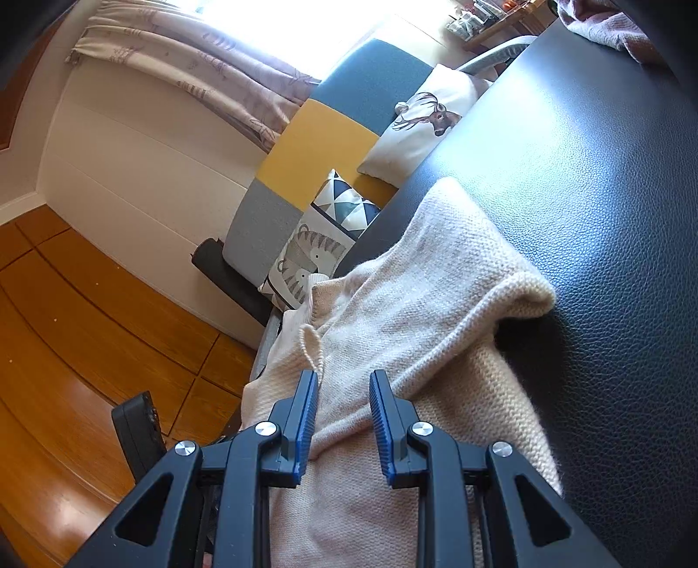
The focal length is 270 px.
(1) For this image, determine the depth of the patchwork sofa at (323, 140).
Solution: Roughly 835 mm from the viewpoint.
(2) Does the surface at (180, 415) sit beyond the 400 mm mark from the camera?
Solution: Yep.
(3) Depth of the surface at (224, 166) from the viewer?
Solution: Its depth is about 1083 mm.
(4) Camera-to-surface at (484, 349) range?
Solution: Roughly 105 mm.
